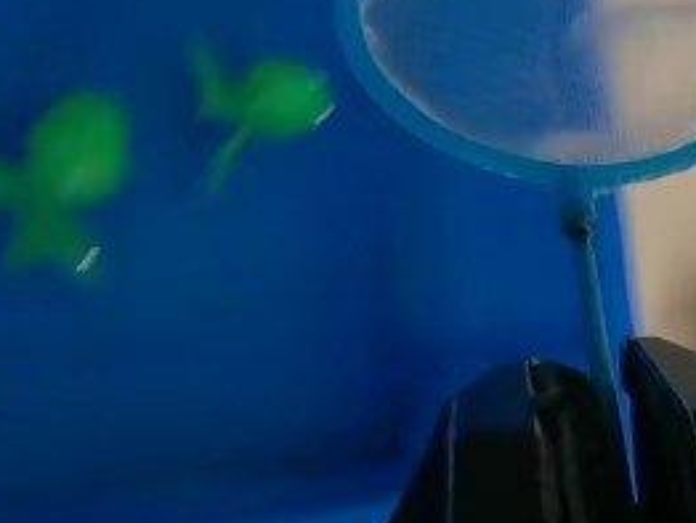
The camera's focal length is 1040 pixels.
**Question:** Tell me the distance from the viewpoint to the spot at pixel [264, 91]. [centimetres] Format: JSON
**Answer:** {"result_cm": 27.2}

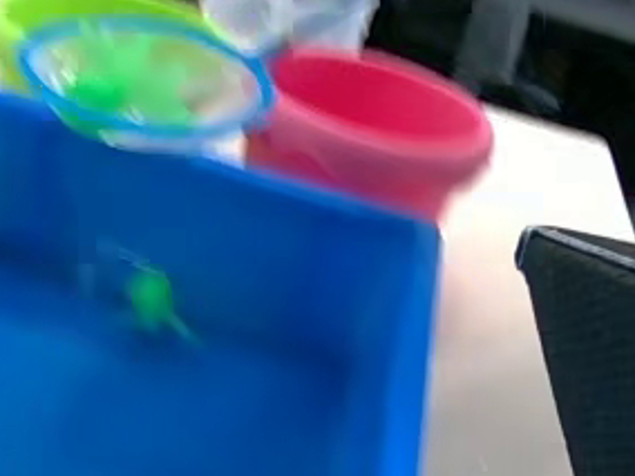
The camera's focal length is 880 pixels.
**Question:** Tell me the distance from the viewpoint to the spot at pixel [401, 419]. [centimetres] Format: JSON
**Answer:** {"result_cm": 22.1}

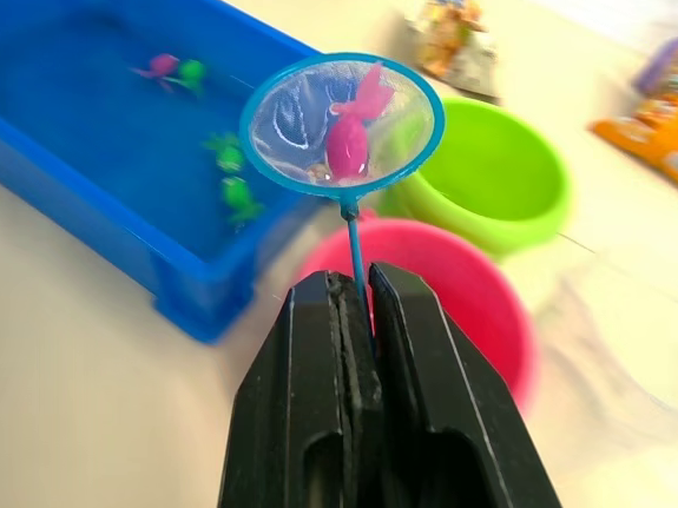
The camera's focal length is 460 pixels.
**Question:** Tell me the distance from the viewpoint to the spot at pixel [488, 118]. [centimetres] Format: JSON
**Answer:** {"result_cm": 32.7}

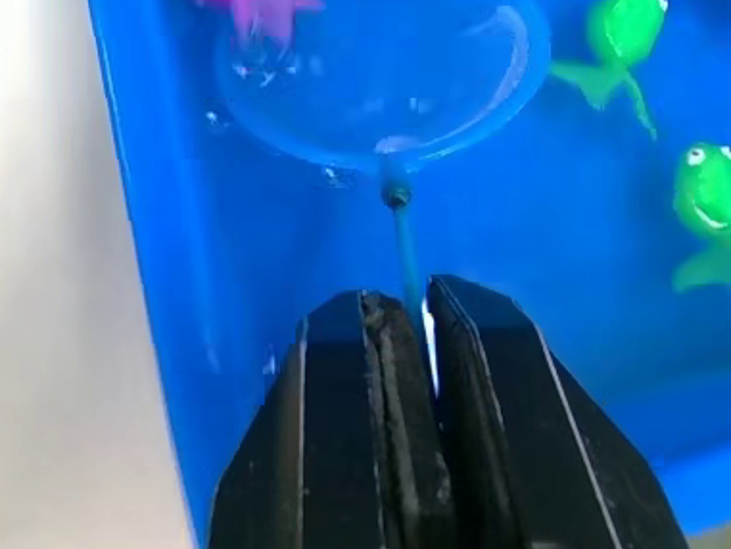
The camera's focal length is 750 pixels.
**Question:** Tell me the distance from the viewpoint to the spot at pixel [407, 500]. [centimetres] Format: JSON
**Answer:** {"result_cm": 6.2}

